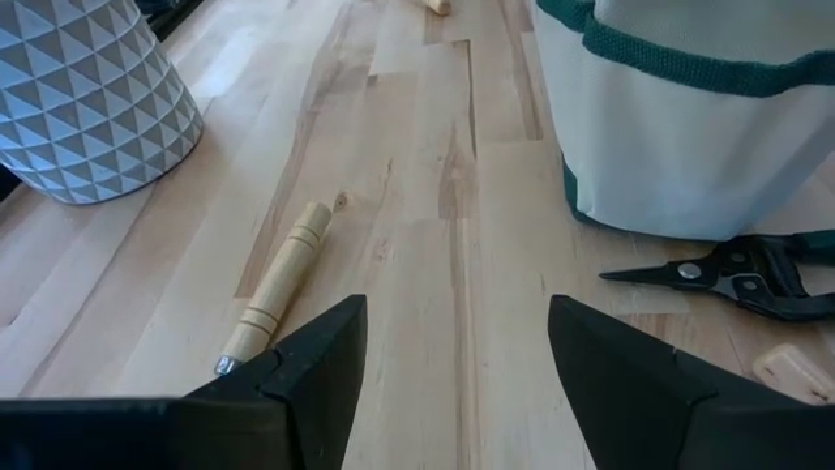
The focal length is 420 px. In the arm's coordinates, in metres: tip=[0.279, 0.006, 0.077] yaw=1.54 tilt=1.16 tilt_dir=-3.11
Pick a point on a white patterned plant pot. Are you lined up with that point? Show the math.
White patterned plant pot: pixel (102, 123)
Going straight down, the gripper lands at: (476, 430)
Gap right in the image ~ -0.218 m
Gap up in the image ~ 0.176 m
Image right, in the arm's axes = (cos(yaw), sin(yaw)) = (cos(1.54), sin(1.54)) = (0.031, 1.000)
Image up, in the arm's axes = (-sin(yaw), cos(yaw)) = (-1.000, 0.031)
Move = gap right * image right + gap up * image up = -0.218 * (0.031, 1.000) + 0.176 * (-1.000, 0.031) = (-0.183, -0.213) m
New position = tip + move = (0.279, 0.006) + (-0.183, -0.213) = (0.096, -0.207) m
Length of the move = sqrt((-0.183)**2 + (-0.213)**2) = 0.281 m
Lined up (within 0.02 m)? 0.281 >= 0.02, so no
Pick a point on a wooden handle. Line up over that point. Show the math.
Wooden handle: pixel (256, 327)
Going straight down, the gripper lands at: (476, 430)
Gap right in the image ~ -0.095 m
Gap up in the image ~ 0.044 m
Image right, in the arm's axes = (cos(yaw), sin(yaw)) = (cos(1.54), sin(1.54)) = (0.031, 1.000)
Image up, in the arm's axes = (-sin(yaw), cos(yaw)) = (-1.000, 0.031)
Move = gap right * image right + gap up * image up = -0.095 * (0.031, 1.000) + 0.044 * (-1.000, 0.031) = (-0.047, -0.094) m
New position = tip + move = (0.279, 0.006) + (-0.047, -0.094) = (0.232, -0.088) m
Length of the move = sqrt((-0.047)**2 + (-0.094)**2) = 0.105 m
Lined up to begin with (within 0.02 m)? 0.105 >= 0.02, so no
